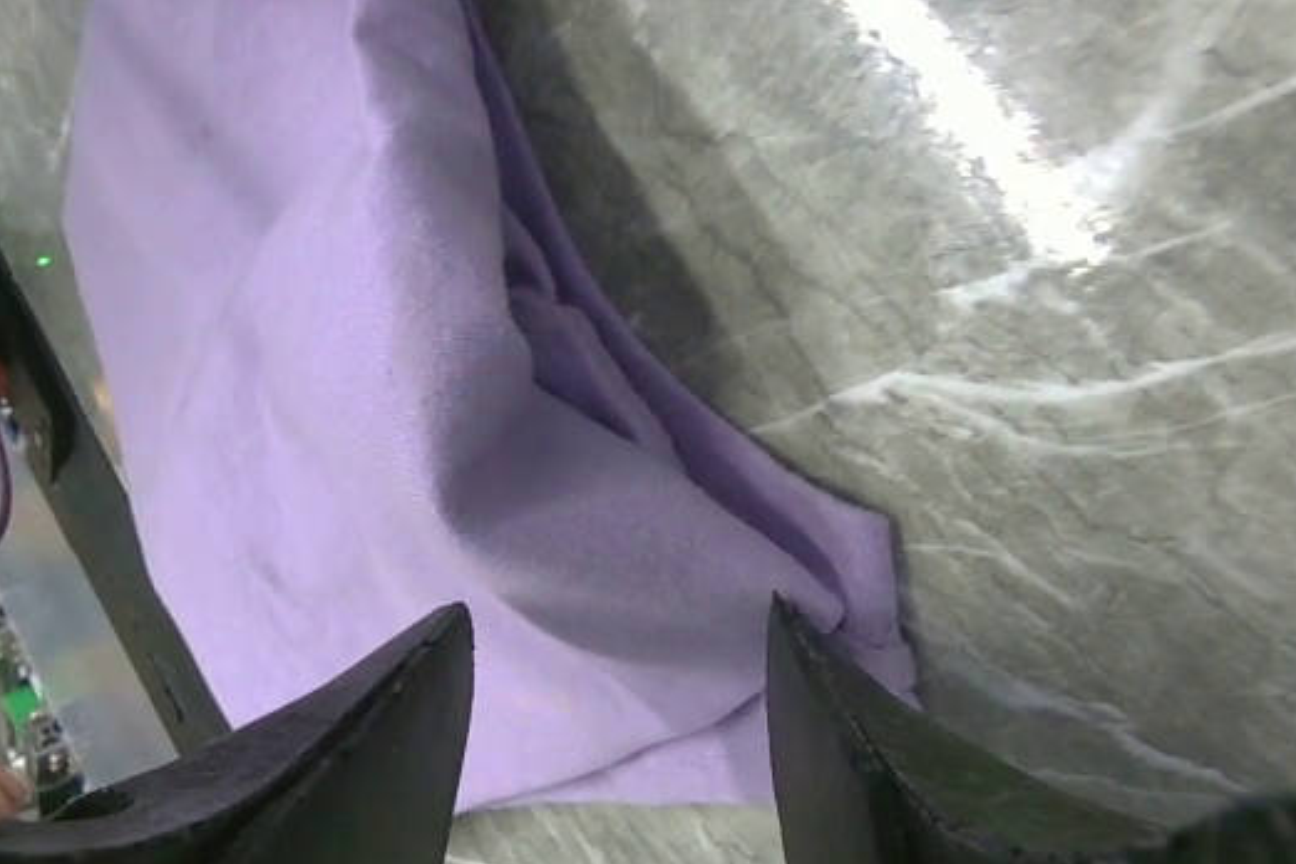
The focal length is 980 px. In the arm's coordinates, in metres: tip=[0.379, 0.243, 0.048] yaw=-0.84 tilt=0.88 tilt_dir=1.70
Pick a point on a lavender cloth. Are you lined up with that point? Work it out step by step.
Lavender cloth: pixel (391, 413)
Where the gripper would land if lowered straight down: (615, 630)
Offset right in the picture ≈ -0.027 m
Offset up in the picture ≈ 0.033 m
Picture right, in the arm's axes = (cos(yaw), sin(yaw)) = (cos(-0.84), sin(-0.84)) = (0.667, -0.745)
Picture up, in the arm's axes = (-sin(yaw), cos(yaw)) = (0.745, 0.667)
Move = offset right × picture right + offset up × picture up = -0.027 × (0.667, -0.745) + 0.033 × (0.745, 0.667) = (0.007, 0.042) m
Goal = tip + move = (0.379, 0.243) + (0.007, 0.042) = (0.386, 0.285) m
Length of the move = √(0.007² + 0.042²) = 0.043 m
Lined up (within 0.02 m)? 0.043 ≥ 0.02, so no
